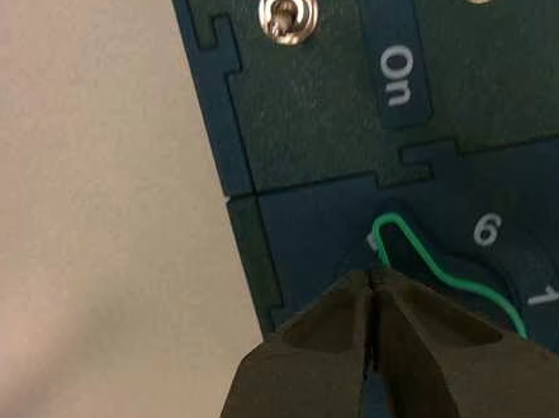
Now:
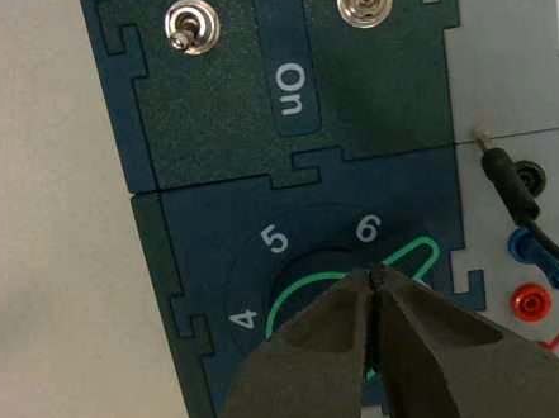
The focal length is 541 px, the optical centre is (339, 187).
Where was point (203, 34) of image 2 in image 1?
[300, 20]
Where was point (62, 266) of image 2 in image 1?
[154, 274]
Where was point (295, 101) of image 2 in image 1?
[403, 89]
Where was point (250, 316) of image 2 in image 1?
hidden
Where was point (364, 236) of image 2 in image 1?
[482, 238]
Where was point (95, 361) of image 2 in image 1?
[188, 371]
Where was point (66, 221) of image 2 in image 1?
[157, 228]
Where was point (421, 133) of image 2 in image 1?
[548, 119]
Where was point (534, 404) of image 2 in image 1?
on the gripper
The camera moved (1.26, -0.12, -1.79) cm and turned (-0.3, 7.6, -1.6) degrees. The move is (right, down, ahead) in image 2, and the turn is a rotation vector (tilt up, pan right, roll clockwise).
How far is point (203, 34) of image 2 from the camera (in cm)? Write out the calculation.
Match in image 1: (300, 20)
Lens distortion: small
Corrected for the turn = (300, 20) rotated by (0.3, -7.6, 1.6) degrees = (231, 12)
Disparity in x = 231 − 203 = 28 px
Pixels from centre = 231 − 339 = -108 px
Depth = (focal length × move right − pixels from centre × move ahead) ÷ disparity = (541 × 1.26 − (-108) × (-1.79)) ÷ 28 = (681.66 − 193.32) ÷ 28 = 488.34 ÷ 28 = 17.4 cm
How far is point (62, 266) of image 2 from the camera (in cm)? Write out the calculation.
Match in image 1: (154, 274)
Lens distortion: small
Corrected for the turn = (154, 274) rotated by (0.3, -7.6, 1.6) degrees = (67, 269)
Disparity in x = 67 − 62 = 5 px, too small to triangulate
Depth ≈ 27.8 cm
